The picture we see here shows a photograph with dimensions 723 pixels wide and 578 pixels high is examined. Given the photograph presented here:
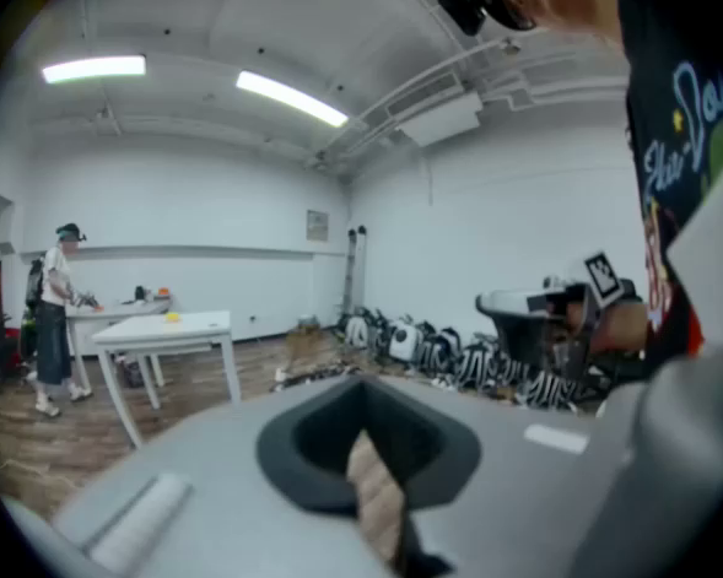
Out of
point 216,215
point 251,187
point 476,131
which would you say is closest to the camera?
point 476,131

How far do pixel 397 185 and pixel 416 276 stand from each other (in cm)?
152.2

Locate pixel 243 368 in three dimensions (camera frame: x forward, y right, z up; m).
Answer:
(1.812, -1.337, -0.916)

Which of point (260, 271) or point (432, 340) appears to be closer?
point (432, 340)

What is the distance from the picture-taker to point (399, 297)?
2.838 metres

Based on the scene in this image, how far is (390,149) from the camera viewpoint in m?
2.729

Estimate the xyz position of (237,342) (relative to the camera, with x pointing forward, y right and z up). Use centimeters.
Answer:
(247.6, -189.5, -83.7)

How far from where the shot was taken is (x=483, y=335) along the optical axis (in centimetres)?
166.2

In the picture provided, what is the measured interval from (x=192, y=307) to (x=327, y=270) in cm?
228.7

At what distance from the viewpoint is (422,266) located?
2504 millimetres

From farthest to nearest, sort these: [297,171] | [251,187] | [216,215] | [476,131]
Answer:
[297,171]
[251,187]
[216,215]
[476,131]

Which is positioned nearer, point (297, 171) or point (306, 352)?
point (306, 352)

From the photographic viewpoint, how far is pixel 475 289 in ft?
6.509

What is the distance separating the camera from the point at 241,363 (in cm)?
192.0

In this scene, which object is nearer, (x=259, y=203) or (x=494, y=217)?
(x=494, y=217)

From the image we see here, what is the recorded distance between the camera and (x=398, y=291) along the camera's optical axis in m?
2.843

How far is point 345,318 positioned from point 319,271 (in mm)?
1060

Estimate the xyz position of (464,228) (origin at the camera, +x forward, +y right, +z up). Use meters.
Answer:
(2.036, 1.266, 0.735)

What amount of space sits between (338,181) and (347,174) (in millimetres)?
238

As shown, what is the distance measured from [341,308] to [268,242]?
1.817 meters

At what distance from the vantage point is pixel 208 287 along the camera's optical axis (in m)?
2.171

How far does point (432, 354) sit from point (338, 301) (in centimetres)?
230.9

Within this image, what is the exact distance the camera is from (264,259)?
106.20 inches
